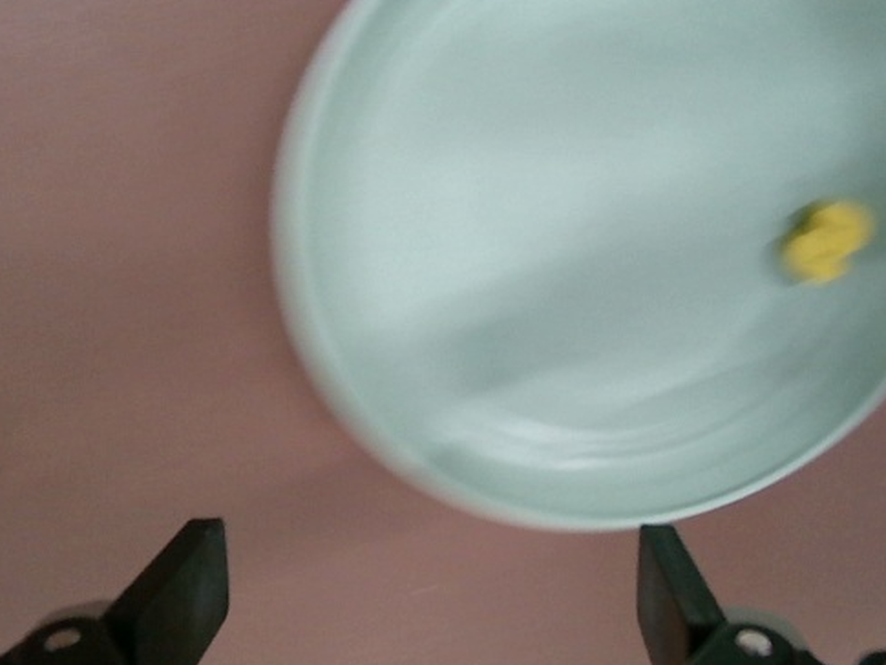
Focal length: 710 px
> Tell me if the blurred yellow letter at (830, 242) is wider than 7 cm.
no
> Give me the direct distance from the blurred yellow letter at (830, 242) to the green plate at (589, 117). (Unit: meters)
0.087 m
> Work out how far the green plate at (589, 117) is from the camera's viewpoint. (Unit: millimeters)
207 mm
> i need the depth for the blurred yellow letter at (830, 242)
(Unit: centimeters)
22.1 cm
